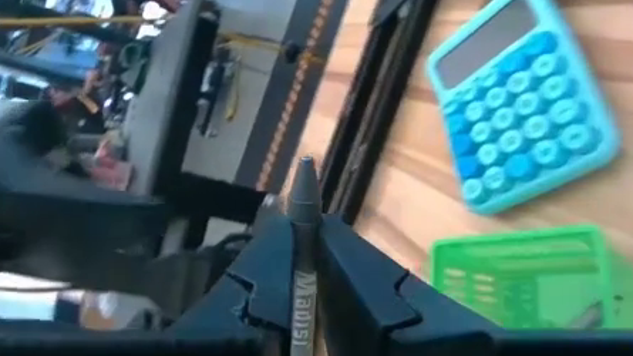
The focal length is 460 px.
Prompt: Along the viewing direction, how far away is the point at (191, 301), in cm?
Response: 44.1

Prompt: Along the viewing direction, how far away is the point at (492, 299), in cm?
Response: 34.4

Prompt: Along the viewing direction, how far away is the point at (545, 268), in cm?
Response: 31.9

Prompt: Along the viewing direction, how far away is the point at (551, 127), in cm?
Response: 31.6

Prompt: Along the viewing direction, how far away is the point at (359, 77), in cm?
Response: 53.5

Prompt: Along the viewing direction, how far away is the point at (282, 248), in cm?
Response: 8.6

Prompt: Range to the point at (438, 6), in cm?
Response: 47.0

